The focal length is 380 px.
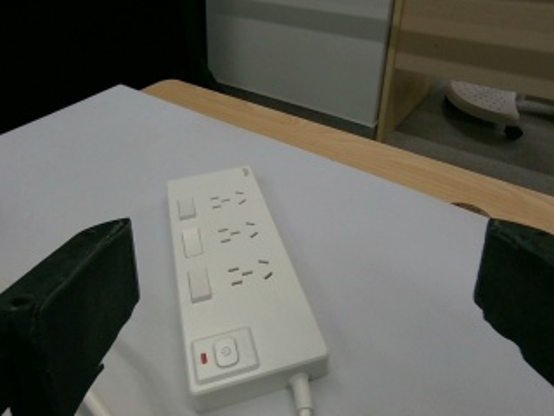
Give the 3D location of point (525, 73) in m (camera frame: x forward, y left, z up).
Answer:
(1.166, -0.767, 0.415)

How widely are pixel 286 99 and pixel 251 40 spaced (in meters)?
0.30

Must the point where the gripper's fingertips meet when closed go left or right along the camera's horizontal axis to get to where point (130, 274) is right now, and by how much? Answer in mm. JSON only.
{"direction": "left", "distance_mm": 41}

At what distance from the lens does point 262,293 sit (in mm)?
261

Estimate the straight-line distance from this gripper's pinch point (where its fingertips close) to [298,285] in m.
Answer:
0.16

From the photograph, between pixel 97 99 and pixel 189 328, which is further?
pixel 97 99

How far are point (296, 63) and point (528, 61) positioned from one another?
844 millimetres

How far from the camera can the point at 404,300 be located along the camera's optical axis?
0.28 meters

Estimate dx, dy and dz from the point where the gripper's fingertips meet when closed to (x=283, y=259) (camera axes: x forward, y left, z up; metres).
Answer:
(0.173, 0.003, -0.030)

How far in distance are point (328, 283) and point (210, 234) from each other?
0.337 feet

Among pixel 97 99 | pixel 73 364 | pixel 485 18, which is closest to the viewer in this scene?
pixel 73 364

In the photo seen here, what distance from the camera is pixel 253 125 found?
0.54m

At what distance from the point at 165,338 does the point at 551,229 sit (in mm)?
353

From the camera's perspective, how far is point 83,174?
428 mm

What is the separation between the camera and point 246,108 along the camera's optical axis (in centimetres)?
58.4

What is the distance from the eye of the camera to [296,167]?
42.0 centimetres

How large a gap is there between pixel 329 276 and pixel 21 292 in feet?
0.85

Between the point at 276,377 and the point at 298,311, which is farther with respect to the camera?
the point at 298,311

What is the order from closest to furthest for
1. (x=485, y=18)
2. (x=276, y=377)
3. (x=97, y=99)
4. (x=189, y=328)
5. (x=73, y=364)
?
(x=73, y=364), (x=276, y=377), (x=189, y=328), (x=97, y=99), (x=485, y=18)

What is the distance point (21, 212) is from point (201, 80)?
4.066 ft

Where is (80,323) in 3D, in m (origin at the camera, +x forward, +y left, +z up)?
(0.068, 0.036, -0.021)

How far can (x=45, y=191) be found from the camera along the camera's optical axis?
15.95 inches

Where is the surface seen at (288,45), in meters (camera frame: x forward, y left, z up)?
(1.596, -0.047, 0.688)

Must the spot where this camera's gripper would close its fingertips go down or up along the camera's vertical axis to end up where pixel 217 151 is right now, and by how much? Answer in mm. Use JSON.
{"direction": "up", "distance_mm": 76}

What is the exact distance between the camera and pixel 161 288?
29.9cm

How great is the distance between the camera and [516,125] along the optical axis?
5.189 feet
